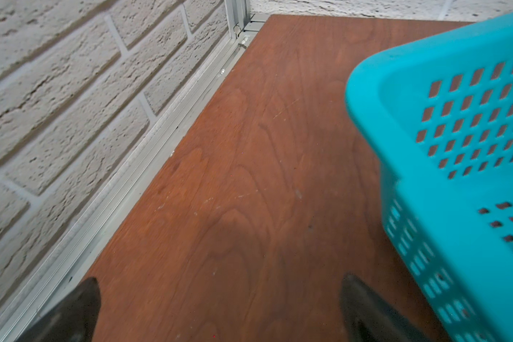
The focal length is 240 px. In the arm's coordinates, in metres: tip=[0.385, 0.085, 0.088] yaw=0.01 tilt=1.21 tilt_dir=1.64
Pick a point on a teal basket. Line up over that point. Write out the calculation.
Teal basket: at (460, 103)
Where the gripper would land: (245, 318)
Offset right in the image ≈ 0.136 m
Offset up in the image ≈ 0.082 m
Image right, in the arm's axes = (cos(yaw), sin(yaw)) = (cos(0.01), sin(0.01)) = (1.000, 0.010)
Image up, in the arm's axes = (-sin(yaw), cos(yaw)) = (-0.010, 1.000)
Move = offset right × image right + offset up × image up = 0.136 × (1.000, 0.010) + 0.082 × (-0.010, 1.000) = (0.135, 0.083) m
Target = tip + move = (0.385, 0.085) + (0.135, 0.083) = (0.520, 0.168) m
Distance to move = √(0.135² + 0.083²) = 0.158 m
Already lined up (within 0.02 m)? 0.158 ≥ 0.02, so no
